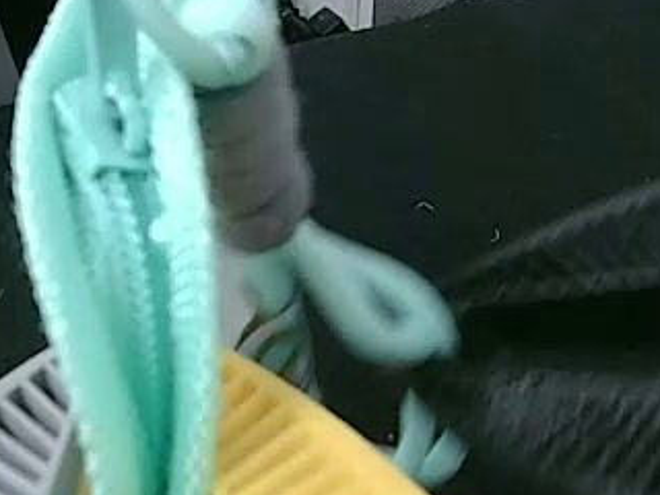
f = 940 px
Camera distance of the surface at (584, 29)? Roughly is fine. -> About 48 cm.
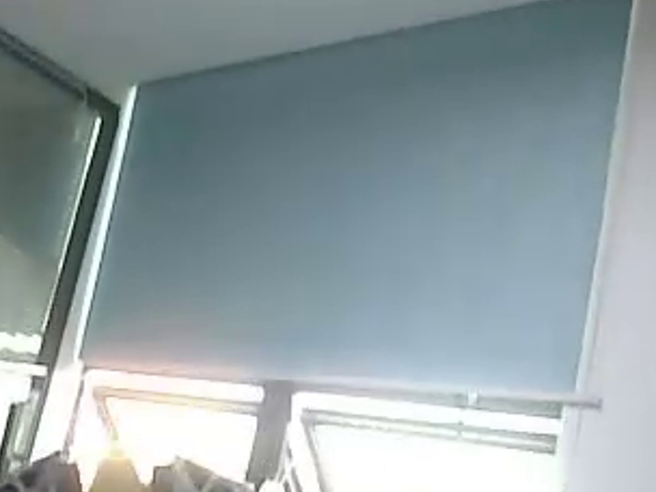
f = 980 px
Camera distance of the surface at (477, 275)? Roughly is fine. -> About 275 cm.
